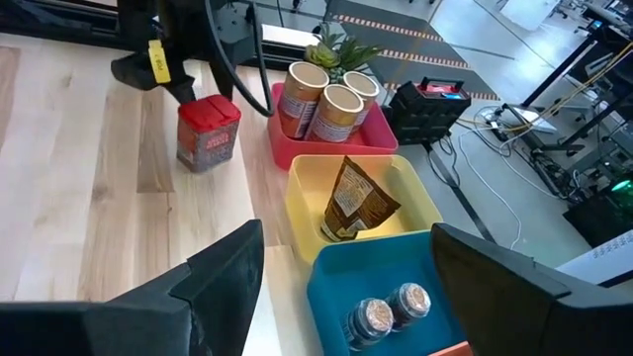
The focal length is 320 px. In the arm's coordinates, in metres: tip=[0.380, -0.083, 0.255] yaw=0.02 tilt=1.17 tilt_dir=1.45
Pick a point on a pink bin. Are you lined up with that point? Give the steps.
Pink bin: at (330, 149)
Spot straight below the gripper: below the image
Offset right in the image ≈ 0.068 m
Offset up in the image ≈ 0.295 m
Image right, in the arm's axes = (cos(yaw), sin(yaw)) = (cos(0.02), sin(0.02)) = (1.000, 0.020)
Image up, in the arm's axes = (-sin(yaw), cos(yaw)) = (-0.020, 1.000)
Move = offset right * image right + offset up * image up = 0.068 * (1.000, 0.020) + 0.295 * (-0.020, 1.000) = (0.062, 0.296) m
Goal = tip + move = (0.380, -0.083) + (0.062, 0.296) = (0.442, 0.213) m
Length of the move = sqrt(0.062^2 + 0.296^2) = 0.302 m
Lined up (within 0.02 m)? 0.302 >= 0.02, so no
